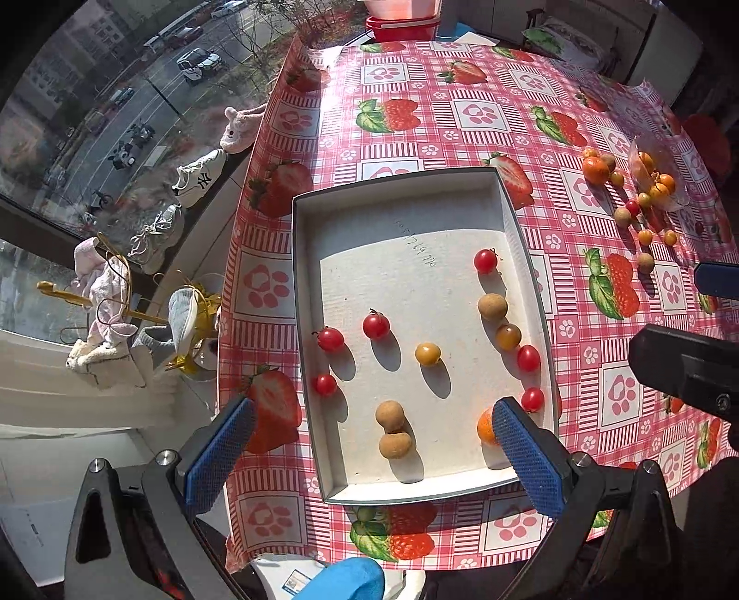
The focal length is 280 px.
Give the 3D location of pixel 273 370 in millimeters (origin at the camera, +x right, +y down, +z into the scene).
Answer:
(-92, 56, 255)

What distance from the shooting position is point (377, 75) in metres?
0.34

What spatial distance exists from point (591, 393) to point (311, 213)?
13.67 inches

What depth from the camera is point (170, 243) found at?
2.523 feet

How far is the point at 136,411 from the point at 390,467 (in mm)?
938

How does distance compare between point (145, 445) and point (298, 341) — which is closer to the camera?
point (298, 341)

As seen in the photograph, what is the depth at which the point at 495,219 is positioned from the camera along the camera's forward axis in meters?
0.26

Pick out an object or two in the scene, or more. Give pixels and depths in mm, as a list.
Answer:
- tray (393, 194): 269 mm
- yellow fruit (427, 354): 228 mm
- table (462, 116): 298 mm

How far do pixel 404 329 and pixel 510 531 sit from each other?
240 millimetres

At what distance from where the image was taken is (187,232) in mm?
828

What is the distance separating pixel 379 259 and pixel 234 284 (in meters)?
0.14

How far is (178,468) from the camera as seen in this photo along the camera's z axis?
0.06m

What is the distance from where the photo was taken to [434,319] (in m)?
0.25

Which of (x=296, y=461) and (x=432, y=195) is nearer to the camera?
(x=296, y=461)

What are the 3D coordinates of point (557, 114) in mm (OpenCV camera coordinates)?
(285, -303, 281)

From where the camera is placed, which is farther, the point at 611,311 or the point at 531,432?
the point at 611,311

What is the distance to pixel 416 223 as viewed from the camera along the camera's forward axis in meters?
0.27

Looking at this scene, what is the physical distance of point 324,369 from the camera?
25.5 centimetres
